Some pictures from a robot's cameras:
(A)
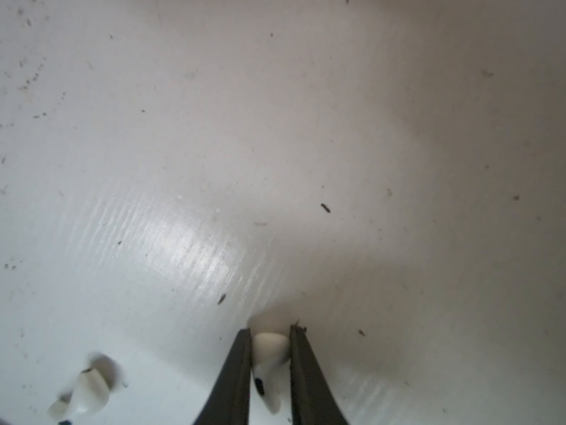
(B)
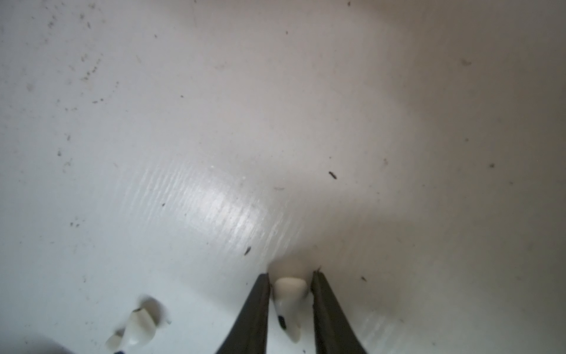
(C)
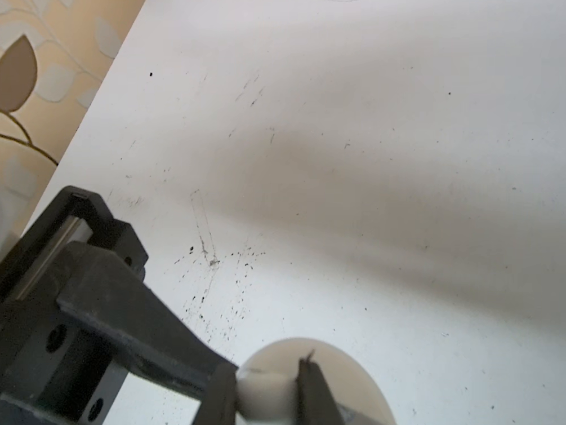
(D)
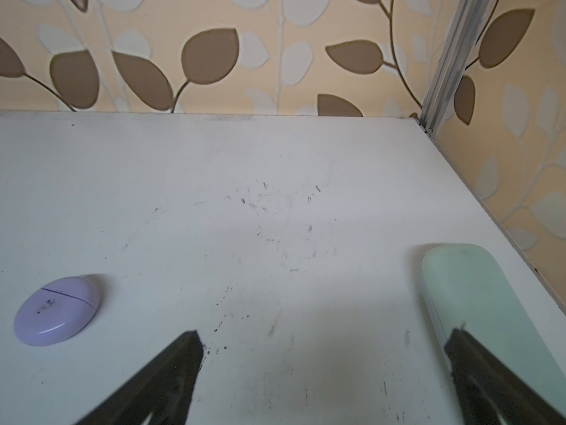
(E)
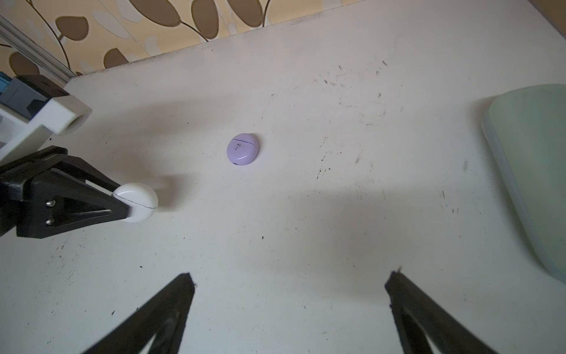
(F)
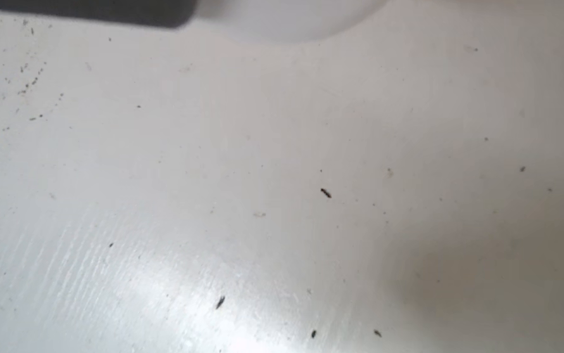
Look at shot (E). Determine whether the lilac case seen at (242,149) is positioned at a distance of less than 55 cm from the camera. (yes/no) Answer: Yes
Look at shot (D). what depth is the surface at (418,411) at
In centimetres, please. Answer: 18.6 cm
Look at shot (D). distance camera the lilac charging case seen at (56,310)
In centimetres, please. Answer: 23.1 cm
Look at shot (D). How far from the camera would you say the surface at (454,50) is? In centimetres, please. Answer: 41.0 cm
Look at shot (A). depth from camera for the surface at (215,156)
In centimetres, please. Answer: 8.7 cm
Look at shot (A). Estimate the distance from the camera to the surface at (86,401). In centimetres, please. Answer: 9.2 cm
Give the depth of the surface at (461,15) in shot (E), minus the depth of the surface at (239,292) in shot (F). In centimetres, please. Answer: 17.8 cm
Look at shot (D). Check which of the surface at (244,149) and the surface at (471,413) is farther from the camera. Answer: The surface at (244,149)
